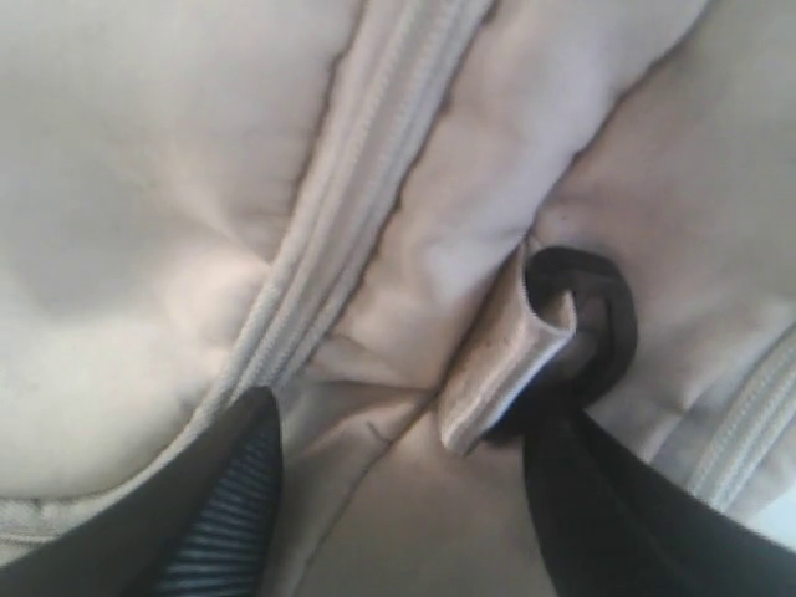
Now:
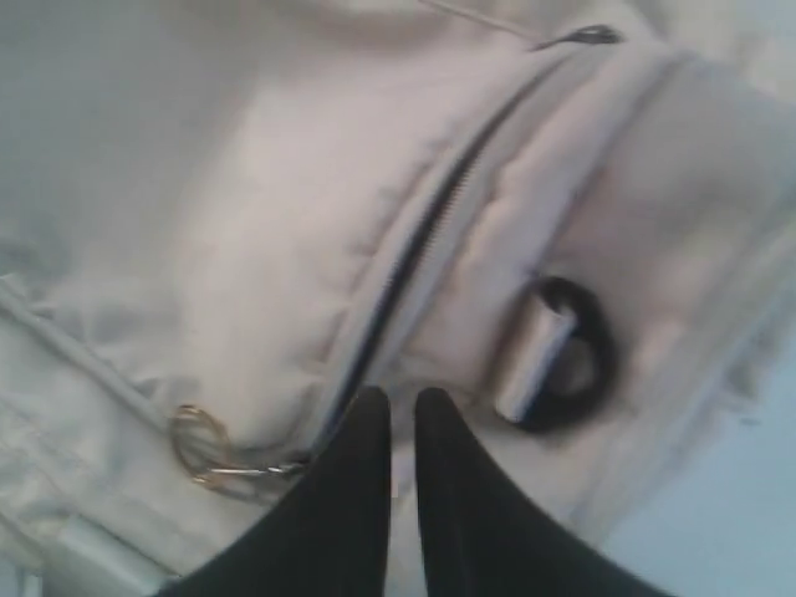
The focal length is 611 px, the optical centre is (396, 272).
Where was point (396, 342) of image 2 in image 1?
moved
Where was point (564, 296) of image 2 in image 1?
moved
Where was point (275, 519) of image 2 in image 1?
on the gripper
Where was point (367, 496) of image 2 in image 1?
on the gripper
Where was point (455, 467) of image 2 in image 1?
on the gripper
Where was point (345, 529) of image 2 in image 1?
on the gripper
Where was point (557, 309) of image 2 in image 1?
moved
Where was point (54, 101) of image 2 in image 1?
out of view
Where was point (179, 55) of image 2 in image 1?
out of view
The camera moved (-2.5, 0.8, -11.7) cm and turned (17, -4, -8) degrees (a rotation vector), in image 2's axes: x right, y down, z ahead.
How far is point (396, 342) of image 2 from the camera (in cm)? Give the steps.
Same point in image 1: it moved, so can't triangulate
Estimated depth: about 19.3 cm
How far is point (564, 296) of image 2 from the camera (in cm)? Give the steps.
Same point in image 1: it moved, so can't triangulate
Estimated depth: about 18.5 cm
